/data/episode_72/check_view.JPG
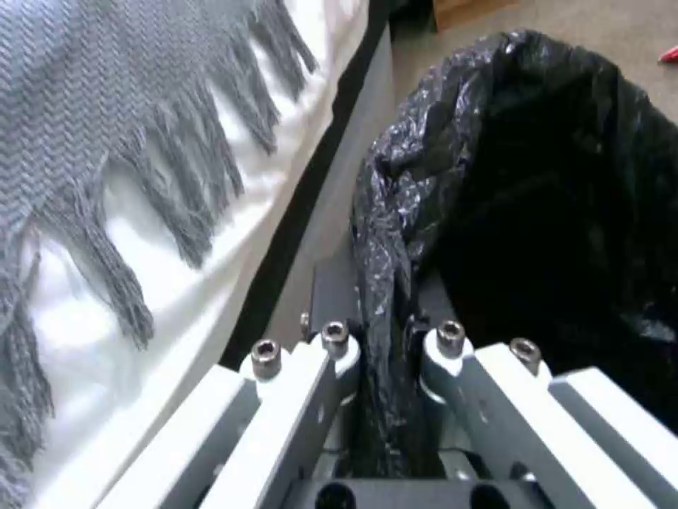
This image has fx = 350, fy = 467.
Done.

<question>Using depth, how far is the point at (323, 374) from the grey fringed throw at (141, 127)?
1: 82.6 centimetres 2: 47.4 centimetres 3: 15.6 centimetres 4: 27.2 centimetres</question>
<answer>4</answer>
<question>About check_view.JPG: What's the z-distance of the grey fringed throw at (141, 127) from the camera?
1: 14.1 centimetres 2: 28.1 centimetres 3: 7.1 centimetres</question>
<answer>2</answer>
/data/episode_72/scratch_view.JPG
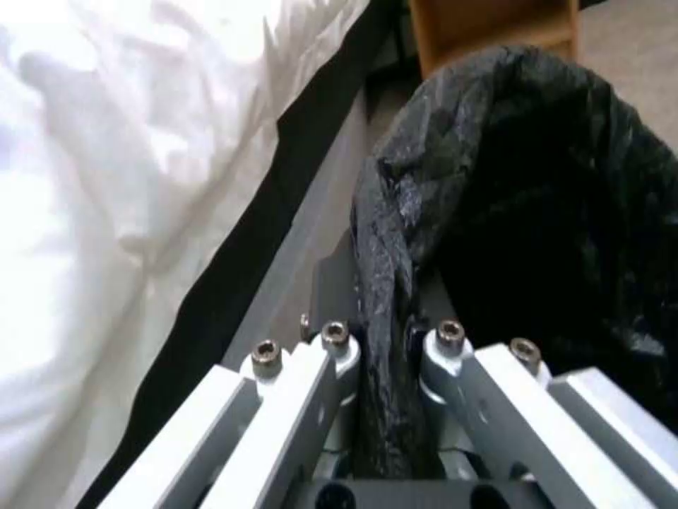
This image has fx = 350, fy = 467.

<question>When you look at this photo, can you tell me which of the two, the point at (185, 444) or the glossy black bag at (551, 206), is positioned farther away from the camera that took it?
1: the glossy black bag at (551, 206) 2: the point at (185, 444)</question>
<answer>1</answer>
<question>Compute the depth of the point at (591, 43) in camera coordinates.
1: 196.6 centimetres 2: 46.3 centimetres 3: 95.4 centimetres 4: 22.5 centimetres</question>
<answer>3</answer>
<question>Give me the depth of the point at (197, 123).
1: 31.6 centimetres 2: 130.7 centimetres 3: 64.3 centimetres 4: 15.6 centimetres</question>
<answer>1</answer>
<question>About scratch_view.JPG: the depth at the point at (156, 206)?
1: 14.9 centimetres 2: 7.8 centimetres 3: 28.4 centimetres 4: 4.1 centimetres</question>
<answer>3</answer>
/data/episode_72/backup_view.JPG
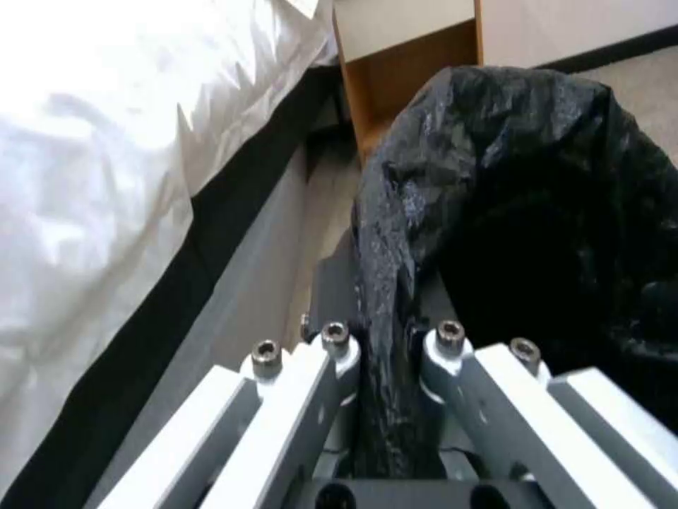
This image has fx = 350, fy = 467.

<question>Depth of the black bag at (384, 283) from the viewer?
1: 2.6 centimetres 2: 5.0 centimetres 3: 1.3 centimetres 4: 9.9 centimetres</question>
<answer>4</answer>
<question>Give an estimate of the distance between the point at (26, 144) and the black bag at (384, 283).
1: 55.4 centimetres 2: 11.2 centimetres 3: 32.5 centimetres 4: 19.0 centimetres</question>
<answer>3</answer>
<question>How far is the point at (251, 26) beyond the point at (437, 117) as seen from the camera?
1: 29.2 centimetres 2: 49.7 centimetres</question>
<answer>2</answer>
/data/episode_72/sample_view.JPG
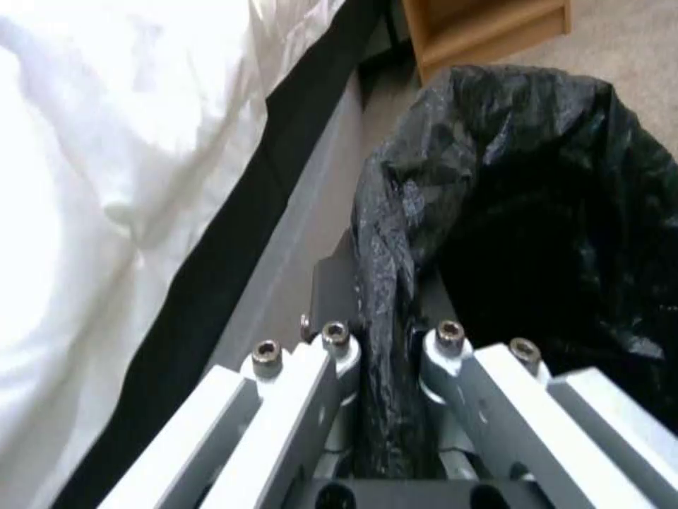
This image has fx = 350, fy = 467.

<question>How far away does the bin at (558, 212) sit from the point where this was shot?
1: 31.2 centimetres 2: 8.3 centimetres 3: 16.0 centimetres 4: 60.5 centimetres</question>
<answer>3</answer>
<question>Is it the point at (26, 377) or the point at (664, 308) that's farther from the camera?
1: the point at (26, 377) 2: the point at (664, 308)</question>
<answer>1</answer>
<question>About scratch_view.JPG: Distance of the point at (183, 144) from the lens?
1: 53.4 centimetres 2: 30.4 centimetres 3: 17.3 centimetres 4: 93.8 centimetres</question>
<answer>2</answer>
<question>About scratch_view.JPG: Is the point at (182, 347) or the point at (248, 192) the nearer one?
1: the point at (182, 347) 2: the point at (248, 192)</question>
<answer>1</answer>
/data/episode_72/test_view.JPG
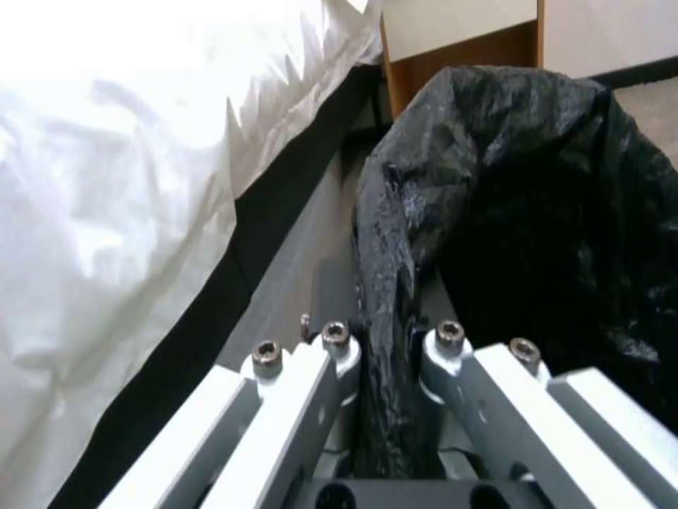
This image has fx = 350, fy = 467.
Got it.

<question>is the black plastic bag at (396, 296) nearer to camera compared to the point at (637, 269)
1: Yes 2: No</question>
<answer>1</answer>
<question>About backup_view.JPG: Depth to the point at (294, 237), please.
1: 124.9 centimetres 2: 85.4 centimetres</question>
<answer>2</answer>
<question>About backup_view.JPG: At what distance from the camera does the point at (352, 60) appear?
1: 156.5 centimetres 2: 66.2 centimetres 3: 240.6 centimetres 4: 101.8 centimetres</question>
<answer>4</answer>
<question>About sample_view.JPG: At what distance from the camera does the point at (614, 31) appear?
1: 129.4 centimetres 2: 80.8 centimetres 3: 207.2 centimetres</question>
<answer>2</answer>
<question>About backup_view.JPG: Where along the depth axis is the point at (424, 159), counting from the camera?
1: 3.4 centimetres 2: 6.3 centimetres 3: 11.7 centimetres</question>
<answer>3</answer>
